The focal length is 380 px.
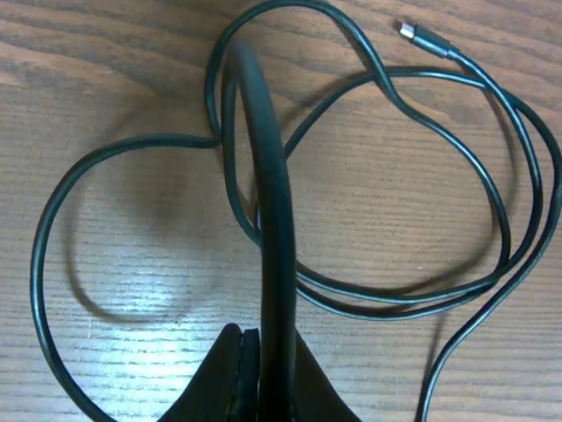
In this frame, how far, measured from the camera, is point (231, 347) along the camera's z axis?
0.258ft

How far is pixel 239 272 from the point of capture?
7.75 inches

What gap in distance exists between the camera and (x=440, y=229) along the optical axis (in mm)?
223

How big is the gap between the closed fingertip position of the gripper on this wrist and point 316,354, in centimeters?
12.5

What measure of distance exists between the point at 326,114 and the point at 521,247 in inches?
5.64

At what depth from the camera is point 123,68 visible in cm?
18.0

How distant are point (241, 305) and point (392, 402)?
107 millimetres

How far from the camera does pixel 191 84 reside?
18.7cm

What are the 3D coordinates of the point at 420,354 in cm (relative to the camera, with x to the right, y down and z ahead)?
(8.0, 8.3, 22.3)

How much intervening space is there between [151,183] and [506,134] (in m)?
0.20

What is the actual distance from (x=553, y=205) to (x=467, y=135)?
7.0 centimetres

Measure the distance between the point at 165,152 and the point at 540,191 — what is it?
0.22m

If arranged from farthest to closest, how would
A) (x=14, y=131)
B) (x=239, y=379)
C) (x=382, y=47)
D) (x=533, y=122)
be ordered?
(x=533, y=122) → (x=382, y=47) → (x=14, y=131) → (x=239, y=379)

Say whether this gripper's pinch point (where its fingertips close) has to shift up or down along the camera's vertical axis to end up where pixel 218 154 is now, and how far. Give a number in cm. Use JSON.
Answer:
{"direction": "up", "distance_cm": 6.3}

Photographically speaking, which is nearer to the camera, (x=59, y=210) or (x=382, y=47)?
(x=59, y=210)

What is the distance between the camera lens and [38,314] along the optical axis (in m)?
0.17

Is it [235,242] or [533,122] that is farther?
[533,122]

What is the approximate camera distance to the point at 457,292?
224 millimetres

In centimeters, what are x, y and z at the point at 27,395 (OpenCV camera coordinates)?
(-12.3, 8.9, 17.5)

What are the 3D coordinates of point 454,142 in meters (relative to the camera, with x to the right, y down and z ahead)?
(0.098, -0.039, 0.220)

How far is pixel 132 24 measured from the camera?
0.18 m

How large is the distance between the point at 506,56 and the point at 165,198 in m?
0.21

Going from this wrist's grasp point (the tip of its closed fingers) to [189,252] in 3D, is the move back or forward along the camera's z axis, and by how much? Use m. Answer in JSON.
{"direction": "forward", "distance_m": 0.095}

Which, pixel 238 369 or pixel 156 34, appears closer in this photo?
pixel 238 369

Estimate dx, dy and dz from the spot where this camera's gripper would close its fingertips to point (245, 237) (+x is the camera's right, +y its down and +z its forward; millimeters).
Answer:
(-13, -20, 102)

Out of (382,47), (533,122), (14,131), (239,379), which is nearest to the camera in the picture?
(239,379)

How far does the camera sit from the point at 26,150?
0.562 feet
